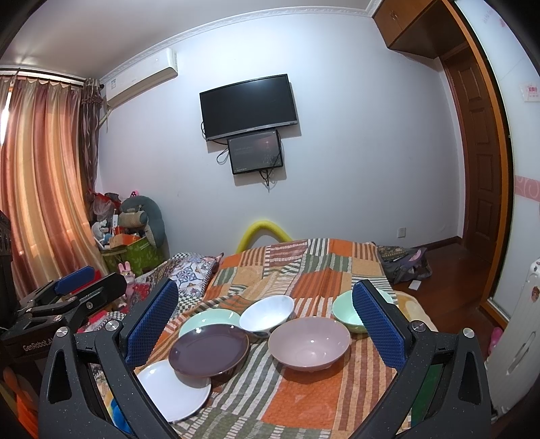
* **distance from camera to the pink bowl located at (309, 343):** 38.3 centimeters
* **straight-line distance the white bowl located at (267, 312) to the pink bowl located at (309, 343):** 16.7 centimeters
* **real distance the dark purple plate located at (209, 350) to the mint green bowl located at (348, 312):** 33.9 centimeters
* **farther from viewpoint the mint green bowl located at (348, 312) vs the point at (410, 79):** the point at (410, 79)
